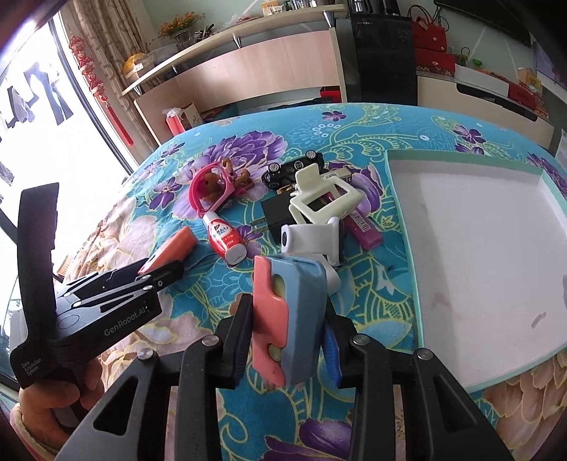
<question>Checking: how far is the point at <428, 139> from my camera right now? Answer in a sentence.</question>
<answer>Looking through the camera, the point at <428, 139> is about 0.239 metres away.</answer>
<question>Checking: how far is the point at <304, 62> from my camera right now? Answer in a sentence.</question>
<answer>Looking through the camera, the point at <304, 62> is about 0.989 metres away.</answer>
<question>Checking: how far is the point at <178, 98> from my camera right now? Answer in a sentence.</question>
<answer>Looking through the camera, the point at <178, 98> is about 1.241 metres away.</answer>
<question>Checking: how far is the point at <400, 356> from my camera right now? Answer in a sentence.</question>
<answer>Looking through the camera, the point at <400, 356> is about 0.069 metres away.</answer>
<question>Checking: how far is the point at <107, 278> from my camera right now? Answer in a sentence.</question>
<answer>Looking through the camera, the point at <107, 278> is about 0.154 metres away.</answer>
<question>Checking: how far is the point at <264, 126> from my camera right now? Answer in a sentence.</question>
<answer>Looking through the camera, the point at <264, 126> is about 0.363 metres away.</answer>
